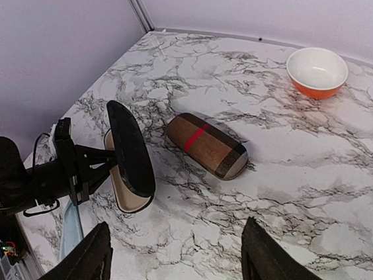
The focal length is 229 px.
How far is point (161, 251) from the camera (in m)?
0.301
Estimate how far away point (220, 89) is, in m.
0.470
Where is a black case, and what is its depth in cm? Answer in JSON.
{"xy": [129, 151], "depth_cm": 27.9}
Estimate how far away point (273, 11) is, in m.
0.473
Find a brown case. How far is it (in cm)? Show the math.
Location: (207, 146)
Edge pixels: (196, 161), (218, 129)
Size in pixels = √((218 − 196)² + (161 − 129)²) = 39 px
Physical size ≈ 6.1 cm
Depth = focal length × physical size ÷ size in pixels = 229 × 6.1 ÷ 39 = 35.8 cm
